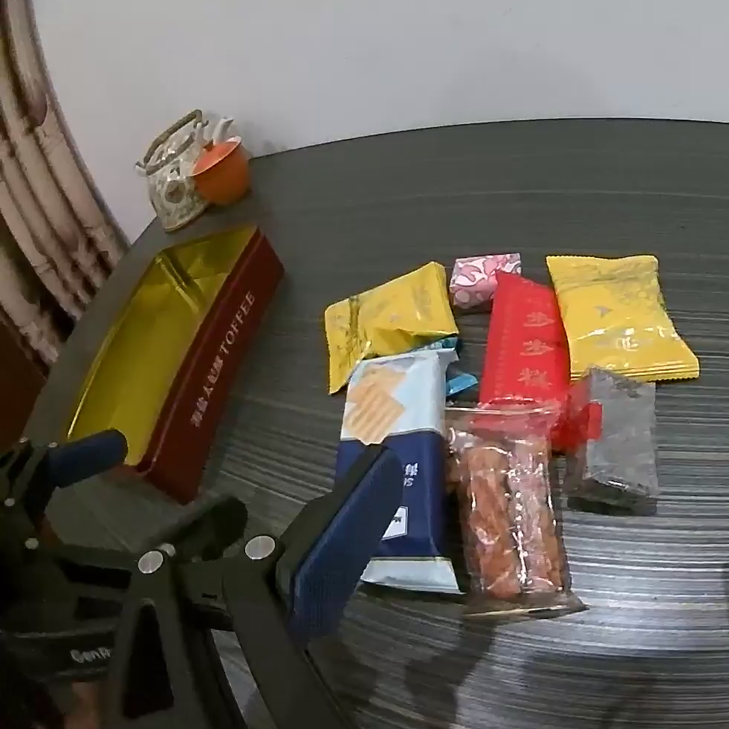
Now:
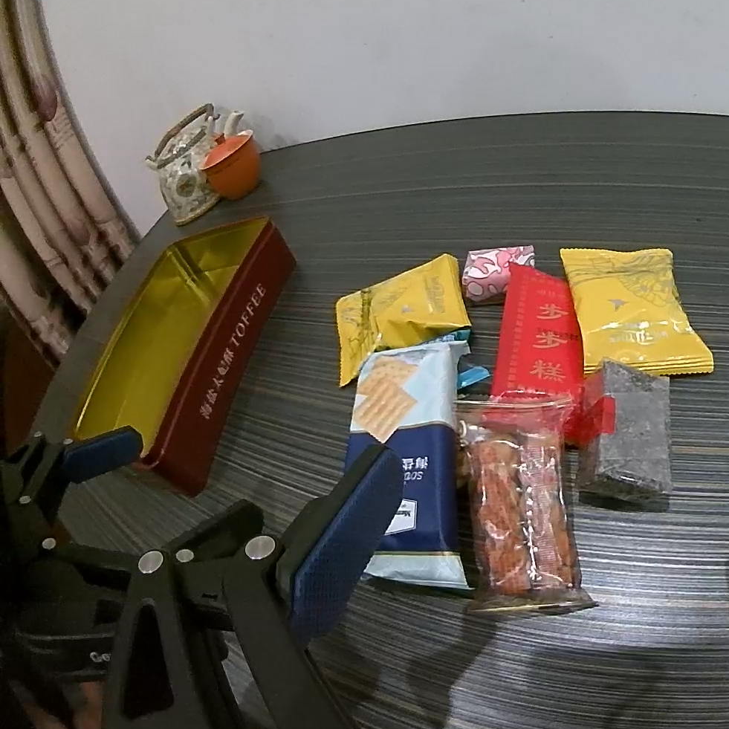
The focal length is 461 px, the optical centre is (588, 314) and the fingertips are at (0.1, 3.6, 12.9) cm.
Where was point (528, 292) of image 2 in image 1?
[515, 300]
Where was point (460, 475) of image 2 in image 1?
[449, 481]
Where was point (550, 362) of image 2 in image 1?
[537, 369]
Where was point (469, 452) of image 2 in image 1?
[458, 458]
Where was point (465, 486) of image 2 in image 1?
[455, 492]
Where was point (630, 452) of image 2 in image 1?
[616, 457]
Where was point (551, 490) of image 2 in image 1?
[539, 495]
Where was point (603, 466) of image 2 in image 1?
[590, 471]
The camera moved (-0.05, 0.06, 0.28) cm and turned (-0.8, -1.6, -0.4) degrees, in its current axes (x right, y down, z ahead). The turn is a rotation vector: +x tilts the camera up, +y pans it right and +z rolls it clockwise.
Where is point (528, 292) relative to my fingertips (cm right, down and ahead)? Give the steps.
Match in image 1: (515, 300)
Lens distortion: small
Corrected for the turn = (515, 300) rotated by (0.8, 1.6, 0.4) degrees = (528, 293)
Parallax in y = 293 - 292 = 1 px, too small to triangulate
Depth ≈ 25.8 cm
Right of the camera = (x - centre x) × depth / focal length = (528 - 588) × 25.8 / 461 = -3.4 cm
Down from the camera = (y - centre y) × depth / focal length = (292 - 314) × 25.8 / 461 = -1.2 cm
From the fingertips = (right, down, depth) - fingertips = (-3.4, -1.2, 25.8) - (0.1, 3.6, 12.9) = (-3.5, -4.8, 12.9) cm
Between the fingers? no
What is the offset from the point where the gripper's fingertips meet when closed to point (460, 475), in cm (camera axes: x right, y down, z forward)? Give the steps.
Match in image 1: (449, 481)
Lens distortion: too large to triangulate
Depth ≈ 18.6 cm
Right of the camera ≈ -5.6 cm
Down from the camera ≈ 7.0 cm
From the fingertips = (right, down, depth) - fingertips = (-5.6, 7.0, 18.6) - (0.1, 3.6, 12.9) = (-5.7, 3.4, 5.7) cm
Between the fingers? no
